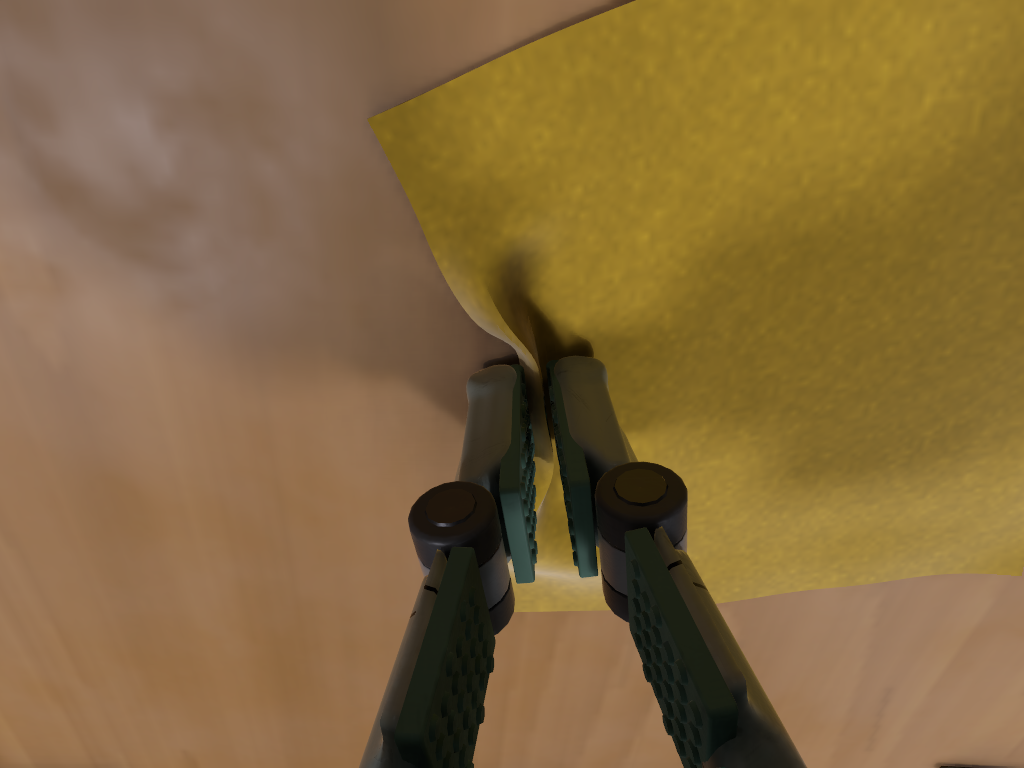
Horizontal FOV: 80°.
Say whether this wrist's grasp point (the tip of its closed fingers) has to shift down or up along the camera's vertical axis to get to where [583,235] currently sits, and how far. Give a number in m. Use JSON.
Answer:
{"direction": "up", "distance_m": 0.043}

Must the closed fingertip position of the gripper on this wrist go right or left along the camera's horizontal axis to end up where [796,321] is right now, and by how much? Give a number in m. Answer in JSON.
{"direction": "right", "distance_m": 0.057}

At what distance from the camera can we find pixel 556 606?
0.186 m

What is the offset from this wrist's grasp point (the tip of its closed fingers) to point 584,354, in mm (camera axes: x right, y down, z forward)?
(10, -19, 6)

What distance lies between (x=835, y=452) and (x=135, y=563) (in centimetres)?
19.6

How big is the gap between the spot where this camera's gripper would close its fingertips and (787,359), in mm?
61

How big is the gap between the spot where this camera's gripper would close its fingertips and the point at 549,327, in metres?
0.025

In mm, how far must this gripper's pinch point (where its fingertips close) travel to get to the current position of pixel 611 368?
24

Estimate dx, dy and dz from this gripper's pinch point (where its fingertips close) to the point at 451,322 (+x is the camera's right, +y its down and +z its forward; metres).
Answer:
(-0.021, -0.026, 0.002)

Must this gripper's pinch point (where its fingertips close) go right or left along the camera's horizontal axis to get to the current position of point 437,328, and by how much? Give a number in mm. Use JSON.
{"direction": "left", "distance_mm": 24}

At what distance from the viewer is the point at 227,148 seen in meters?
0.118

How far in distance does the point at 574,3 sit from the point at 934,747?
0.932ft

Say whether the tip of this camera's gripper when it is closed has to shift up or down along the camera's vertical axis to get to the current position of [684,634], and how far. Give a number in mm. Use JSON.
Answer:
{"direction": "down", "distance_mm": 19}

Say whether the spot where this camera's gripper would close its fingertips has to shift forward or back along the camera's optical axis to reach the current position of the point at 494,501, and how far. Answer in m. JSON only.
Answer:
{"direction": "back", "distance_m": 0.033}

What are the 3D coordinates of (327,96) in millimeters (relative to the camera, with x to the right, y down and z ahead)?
(-34, -53, 113)

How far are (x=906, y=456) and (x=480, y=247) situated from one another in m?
0.123

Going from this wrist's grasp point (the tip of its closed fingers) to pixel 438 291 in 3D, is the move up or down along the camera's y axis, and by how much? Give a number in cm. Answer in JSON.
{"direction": "up", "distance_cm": 3.3}

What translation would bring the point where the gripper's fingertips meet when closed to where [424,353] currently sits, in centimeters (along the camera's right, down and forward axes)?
(-2.7, -1.9, 0.6)

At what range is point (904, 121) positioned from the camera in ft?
0.380

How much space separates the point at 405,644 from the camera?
82 mm
